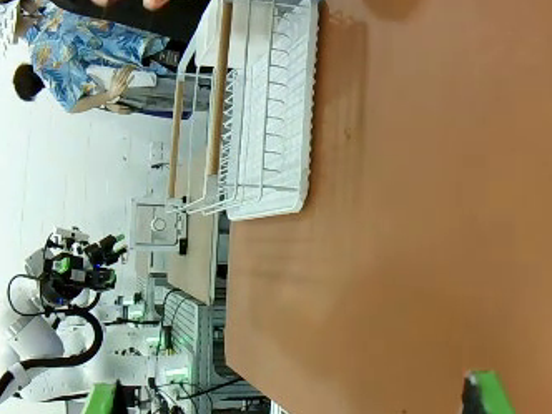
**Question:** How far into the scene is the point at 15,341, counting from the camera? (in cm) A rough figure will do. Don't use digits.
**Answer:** One hundred fifteen centimetres.

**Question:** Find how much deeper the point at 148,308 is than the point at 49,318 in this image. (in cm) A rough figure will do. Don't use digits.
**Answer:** Two hundred eighty-seven centimetres.

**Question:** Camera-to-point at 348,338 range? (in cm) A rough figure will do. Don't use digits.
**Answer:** Sixty-seven centimetres.

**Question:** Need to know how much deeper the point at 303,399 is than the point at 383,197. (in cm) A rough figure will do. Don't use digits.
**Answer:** Fifteen centimetres.

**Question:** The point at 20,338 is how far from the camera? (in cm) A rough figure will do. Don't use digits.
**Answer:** One hundred fifteen centimetres.

